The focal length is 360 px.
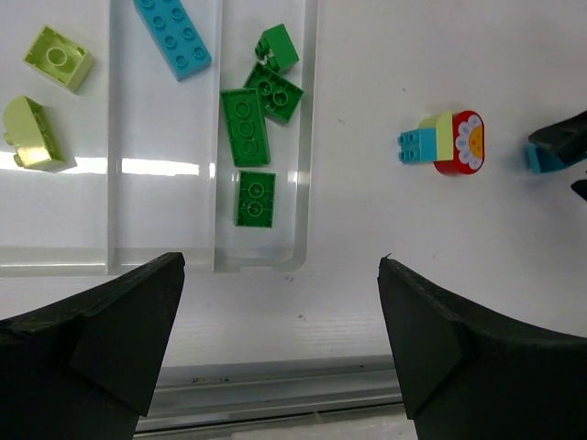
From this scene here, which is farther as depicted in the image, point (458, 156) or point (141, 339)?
point (458, 156)

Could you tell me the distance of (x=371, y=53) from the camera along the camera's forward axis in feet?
1.161

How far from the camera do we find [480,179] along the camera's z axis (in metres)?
0.402

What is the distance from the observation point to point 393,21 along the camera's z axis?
0.358 metres

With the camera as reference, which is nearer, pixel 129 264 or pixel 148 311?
pixel 148 311

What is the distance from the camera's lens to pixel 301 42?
33.1cm

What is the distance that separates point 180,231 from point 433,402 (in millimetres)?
264

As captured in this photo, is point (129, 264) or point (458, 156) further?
point (458, 156)

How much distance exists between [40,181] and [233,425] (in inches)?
11.12

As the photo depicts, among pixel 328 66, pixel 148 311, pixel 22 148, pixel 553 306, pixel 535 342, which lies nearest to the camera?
pixel 535 342

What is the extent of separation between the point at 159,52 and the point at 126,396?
281 millimetres

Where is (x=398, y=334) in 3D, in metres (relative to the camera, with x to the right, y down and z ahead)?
(0.035, 0.037, 0.120)

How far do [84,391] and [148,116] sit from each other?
0.264 meters

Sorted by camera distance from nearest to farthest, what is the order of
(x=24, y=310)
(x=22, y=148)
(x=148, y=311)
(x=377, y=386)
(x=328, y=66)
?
(x=148, y=311) → (x=22, y=148) → (x=24, y=310) → (x=328, y=66) → (x=377, y=386)

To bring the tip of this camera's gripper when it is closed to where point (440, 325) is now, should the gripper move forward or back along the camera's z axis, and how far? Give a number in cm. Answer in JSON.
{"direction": "back", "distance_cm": 6.3}

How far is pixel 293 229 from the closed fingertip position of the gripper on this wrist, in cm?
19.6

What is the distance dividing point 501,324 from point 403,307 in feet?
0.129

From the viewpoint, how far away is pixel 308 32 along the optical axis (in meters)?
0.333

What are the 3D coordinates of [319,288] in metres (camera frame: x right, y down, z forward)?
(0.026, 0.065, 0.359)

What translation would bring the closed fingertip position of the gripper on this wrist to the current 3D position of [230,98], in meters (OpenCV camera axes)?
(-0.046, -0.119, 0.146)

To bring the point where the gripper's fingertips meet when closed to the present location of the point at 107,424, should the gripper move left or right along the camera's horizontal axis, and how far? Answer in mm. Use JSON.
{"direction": "left", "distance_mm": 41}

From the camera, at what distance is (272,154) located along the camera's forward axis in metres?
0.332

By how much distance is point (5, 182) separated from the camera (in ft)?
0.901

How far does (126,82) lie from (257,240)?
17.3 centimetres

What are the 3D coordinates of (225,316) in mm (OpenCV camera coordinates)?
(-64, 87, 336)

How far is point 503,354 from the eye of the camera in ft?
0.200

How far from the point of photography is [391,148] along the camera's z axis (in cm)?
36.8
